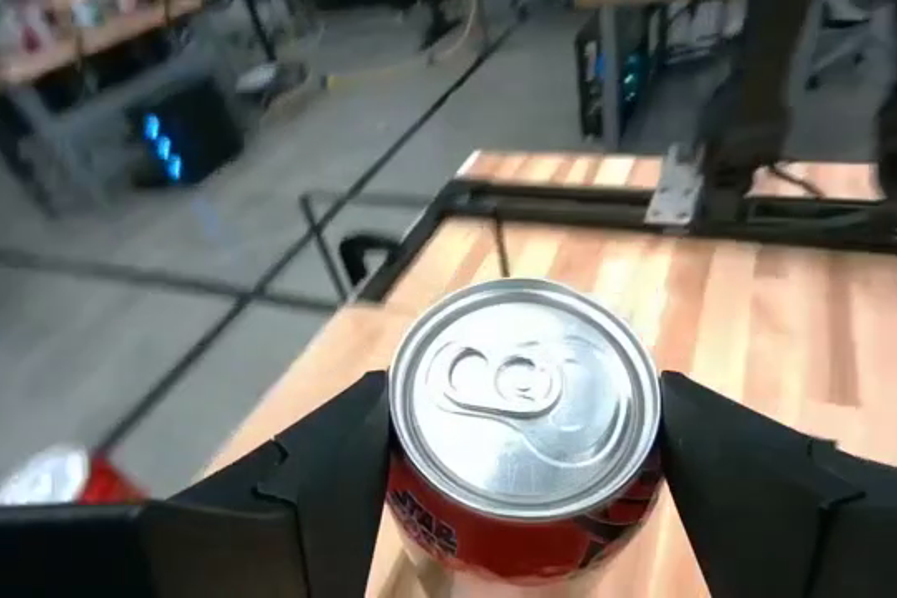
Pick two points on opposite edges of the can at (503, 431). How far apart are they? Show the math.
Physical size ≈ 4.8 cm
Edge pixels: (396, 431), (656, 431)
Size in pixels = 656 - 396 = 260 px
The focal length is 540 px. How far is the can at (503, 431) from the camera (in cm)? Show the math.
Distance = focal length · physical size / size in pixels = 540 · 4.8 / 260 = 10.0 cm
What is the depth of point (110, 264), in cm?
258.7
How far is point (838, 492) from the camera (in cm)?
6.0
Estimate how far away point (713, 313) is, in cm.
55.2
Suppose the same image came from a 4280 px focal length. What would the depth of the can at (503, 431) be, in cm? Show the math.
Distance = focal length · physical size / size in pixels = 4280 · 4.8 / 260 = 79.0 cm
